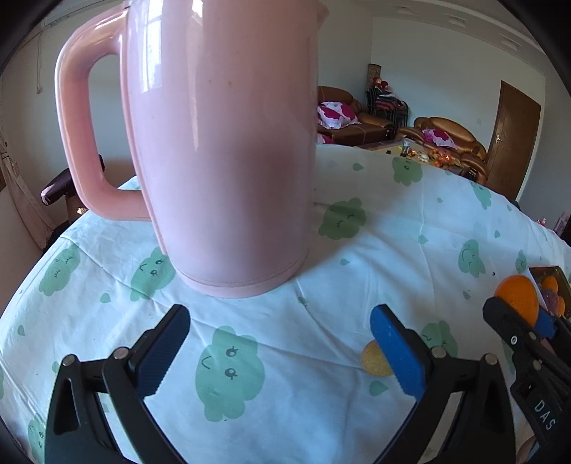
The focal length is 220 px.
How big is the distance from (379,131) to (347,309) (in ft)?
10.199

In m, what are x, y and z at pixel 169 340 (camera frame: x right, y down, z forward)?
(-0.049, 0.043, 0.082)

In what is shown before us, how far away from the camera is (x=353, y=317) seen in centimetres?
15.1

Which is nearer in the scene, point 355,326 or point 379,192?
point 355,326

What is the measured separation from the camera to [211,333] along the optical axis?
141mm

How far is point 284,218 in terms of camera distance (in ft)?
0.482

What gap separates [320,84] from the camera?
8.288 feet

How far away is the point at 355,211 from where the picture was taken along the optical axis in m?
0.233

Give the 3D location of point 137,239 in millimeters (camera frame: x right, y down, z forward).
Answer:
(-153, -5, 201)

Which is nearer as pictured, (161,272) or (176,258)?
(176,258)

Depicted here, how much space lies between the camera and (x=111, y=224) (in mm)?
196

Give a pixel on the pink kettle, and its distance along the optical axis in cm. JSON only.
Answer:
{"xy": [221, 150], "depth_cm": 10.3}

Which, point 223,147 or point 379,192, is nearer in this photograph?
point 223,147

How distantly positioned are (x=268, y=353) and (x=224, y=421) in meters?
0.056

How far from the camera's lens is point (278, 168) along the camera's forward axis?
0.123 m

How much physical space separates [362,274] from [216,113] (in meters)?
0.164

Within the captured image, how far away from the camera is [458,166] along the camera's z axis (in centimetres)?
155.9

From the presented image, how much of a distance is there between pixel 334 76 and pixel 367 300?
3.684 m
